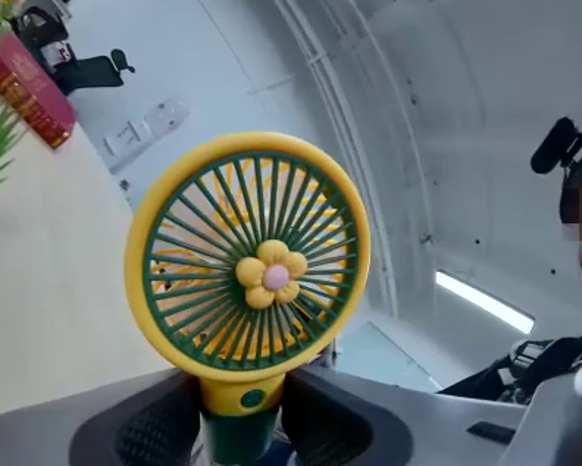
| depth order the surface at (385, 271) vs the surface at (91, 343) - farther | the surface at (385, 271) |
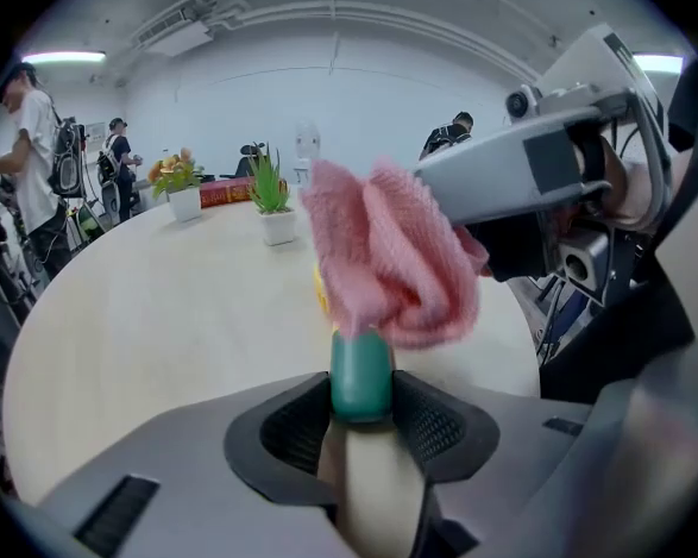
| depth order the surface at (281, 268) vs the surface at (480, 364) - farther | the surface at (281, 268) |
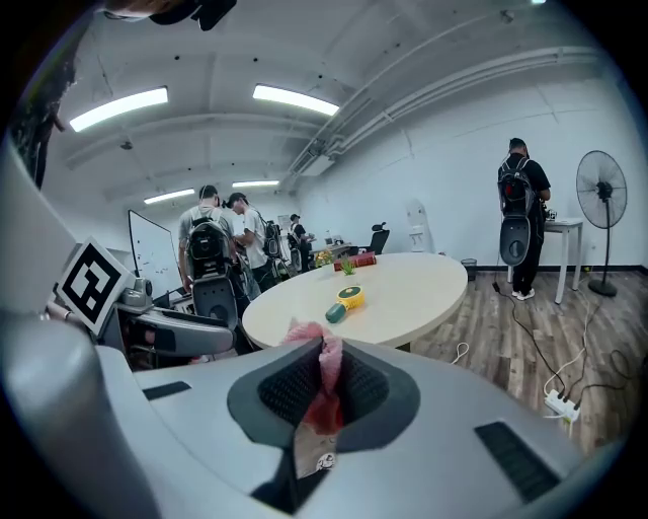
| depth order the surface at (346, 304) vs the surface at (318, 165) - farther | the surface at (318, 165) |
